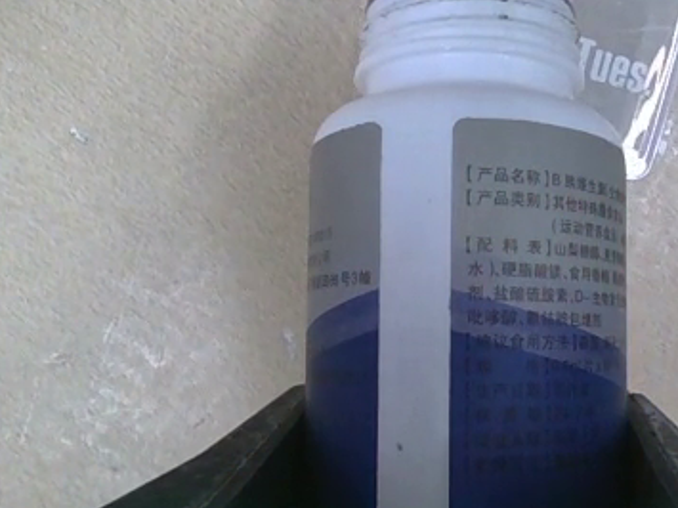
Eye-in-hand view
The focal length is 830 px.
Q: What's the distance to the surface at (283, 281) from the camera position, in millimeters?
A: around 181 millimeters
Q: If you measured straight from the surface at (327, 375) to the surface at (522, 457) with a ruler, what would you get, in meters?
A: around 0.03 meters
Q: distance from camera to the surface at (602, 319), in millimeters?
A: around 115 millimeters
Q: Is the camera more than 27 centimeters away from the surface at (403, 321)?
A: no
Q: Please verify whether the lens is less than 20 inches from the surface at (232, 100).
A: yes
